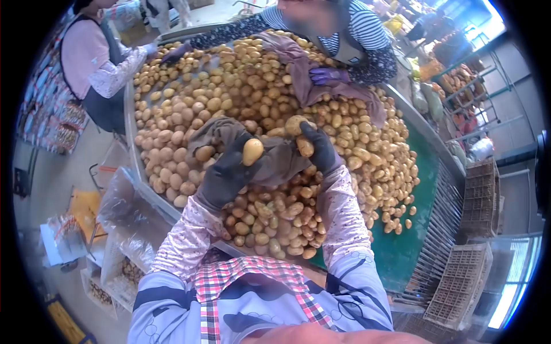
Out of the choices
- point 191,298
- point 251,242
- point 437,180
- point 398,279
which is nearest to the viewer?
point 191,298

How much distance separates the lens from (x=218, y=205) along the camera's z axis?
0.33 m

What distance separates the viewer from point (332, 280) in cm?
27.6

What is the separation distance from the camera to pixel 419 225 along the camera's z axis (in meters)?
0.67

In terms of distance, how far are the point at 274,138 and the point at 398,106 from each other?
715mm

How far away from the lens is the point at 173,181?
0.46 metres

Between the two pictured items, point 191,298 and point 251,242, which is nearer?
point 191,298

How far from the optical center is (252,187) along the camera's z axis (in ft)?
1.76

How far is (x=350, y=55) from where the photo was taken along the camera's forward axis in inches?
19.96

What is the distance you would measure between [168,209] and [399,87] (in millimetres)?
2859

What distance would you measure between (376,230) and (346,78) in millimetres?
640

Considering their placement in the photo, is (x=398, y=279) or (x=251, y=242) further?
(x=398, y=279)

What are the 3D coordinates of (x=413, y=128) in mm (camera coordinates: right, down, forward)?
(720, -257, 734)

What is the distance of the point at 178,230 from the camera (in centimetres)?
28.5

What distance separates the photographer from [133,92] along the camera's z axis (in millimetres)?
531

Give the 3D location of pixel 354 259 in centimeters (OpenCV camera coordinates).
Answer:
(14.2, 16.4, 29.4)

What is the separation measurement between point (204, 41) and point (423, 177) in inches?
48.97

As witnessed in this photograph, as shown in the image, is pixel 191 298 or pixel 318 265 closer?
pixel 191 298

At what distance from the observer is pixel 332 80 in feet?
1.96

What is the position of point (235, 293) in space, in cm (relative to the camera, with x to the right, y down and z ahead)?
(-7.1, 18.4, 22.3)

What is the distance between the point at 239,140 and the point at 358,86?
0.53m

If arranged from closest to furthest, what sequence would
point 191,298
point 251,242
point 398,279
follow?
point 191,298 < point 251,242 < point 398,279

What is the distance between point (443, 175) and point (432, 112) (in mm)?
1617
